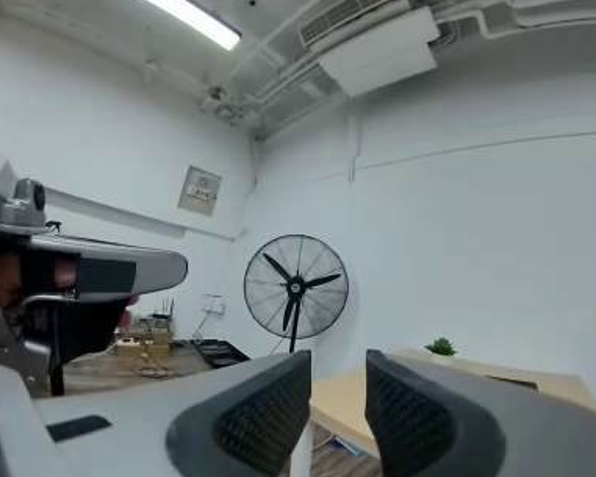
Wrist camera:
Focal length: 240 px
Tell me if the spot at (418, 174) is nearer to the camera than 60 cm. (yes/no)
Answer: no
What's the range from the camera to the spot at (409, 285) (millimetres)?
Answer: 1377 mm
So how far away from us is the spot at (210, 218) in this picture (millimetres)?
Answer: 2826 mm
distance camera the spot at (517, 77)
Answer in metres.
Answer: 1.012 m
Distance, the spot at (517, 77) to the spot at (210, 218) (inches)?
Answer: 128.3 in
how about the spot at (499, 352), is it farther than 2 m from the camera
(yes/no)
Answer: no
